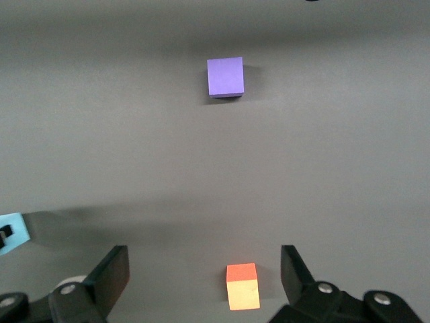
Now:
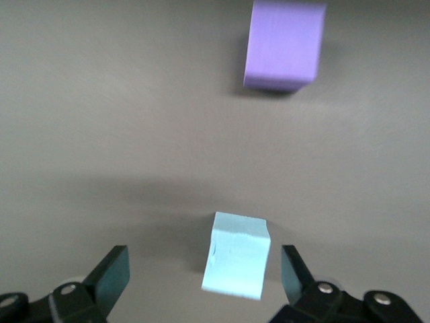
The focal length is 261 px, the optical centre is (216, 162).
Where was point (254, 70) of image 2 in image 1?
[213, 92]
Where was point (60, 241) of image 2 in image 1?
[120, 206]
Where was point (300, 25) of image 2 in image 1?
[232, 65]
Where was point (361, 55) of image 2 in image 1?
[274, 69]
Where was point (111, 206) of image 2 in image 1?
[147, 180]
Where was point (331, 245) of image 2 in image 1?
[277, 180]
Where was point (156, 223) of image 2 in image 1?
[175, 185]
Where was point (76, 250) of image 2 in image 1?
[131, 209]
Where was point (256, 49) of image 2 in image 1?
[212, 80]
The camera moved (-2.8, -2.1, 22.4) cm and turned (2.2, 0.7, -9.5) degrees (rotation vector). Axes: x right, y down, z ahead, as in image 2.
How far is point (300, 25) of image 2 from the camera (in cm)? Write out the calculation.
In image 1: (232, 65)
Lens distortion: small
Corrected for the turn = (232, 65) rotated by (-2.2, -0.7, 9.5) degrees = (243, 80)
Shift in x = 243 - 300 = -57 px
Pixels from centre = 243 - 216 = 27 px
Depth = (focal length * move right - pixels from centre * move ahead) / shift = (261 * (-2.8) - 27 * 22.4) / (-57) = (-730.8 - 604.8) / (-57) = -1335.6 / (-57) = 23.4 cm
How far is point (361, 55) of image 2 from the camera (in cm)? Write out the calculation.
In image 1: (274, 69)
Lens distortion: small
Corrected for the turn = (274, 69) rotated by (-2.2, -0.7, 9.5) degrees = (283, 91)
Shift in x = 283 - 361 = -78 px
Pixels from centre = 283 - 216 = 67 px
Depth = (focal length * move right - pixels from centre * move ahead) / shift = (261 * (-2.8) - 67 * 22.4) / (-78) = (-730.8 - 1500.8) / (-78) = -2231.6 / (-78) = 28.6 cm
